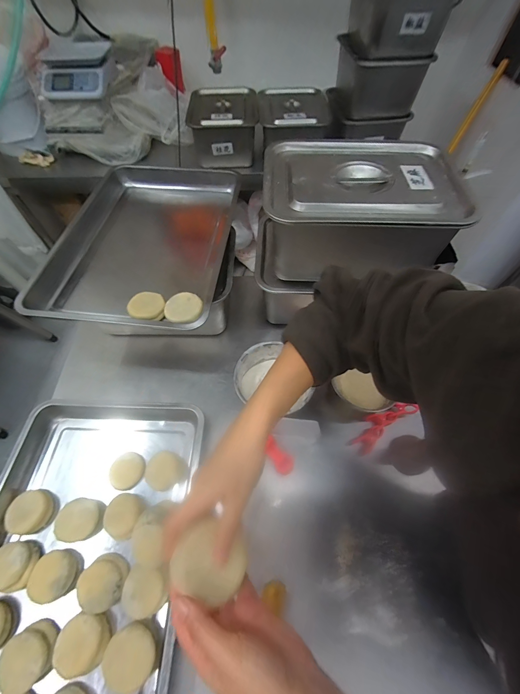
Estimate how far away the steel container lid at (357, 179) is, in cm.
49.7
